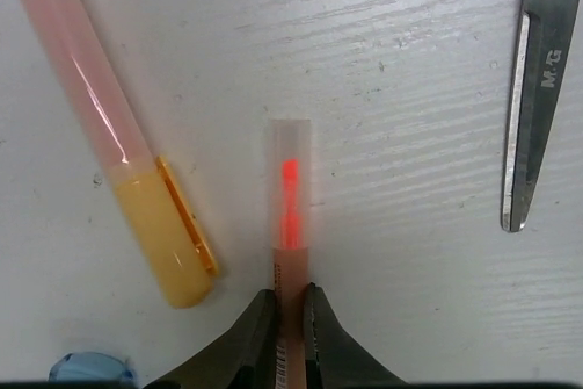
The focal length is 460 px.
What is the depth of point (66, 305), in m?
0.157
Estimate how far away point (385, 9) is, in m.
0.129
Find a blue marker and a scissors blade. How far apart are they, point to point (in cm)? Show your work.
Blue marker: pixel (92, 367), depth ≈ 15.1 cm
Scissors blade: pixel (526, 108), depth ≈ 13.0 cm
Gap across the image ≈ 15.7 cm
Depth gap = 15.1 - 13.0 = 2.1 cm
Total distance = √(gap across the image² + depth gap²) = √(15.7² + 2.1²) = 15.8 cm
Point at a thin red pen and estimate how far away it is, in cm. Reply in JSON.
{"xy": [290, 194], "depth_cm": 14.2}
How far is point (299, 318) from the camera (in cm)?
14.8
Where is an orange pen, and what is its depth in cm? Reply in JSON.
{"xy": [135, 178], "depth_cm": 14.1}
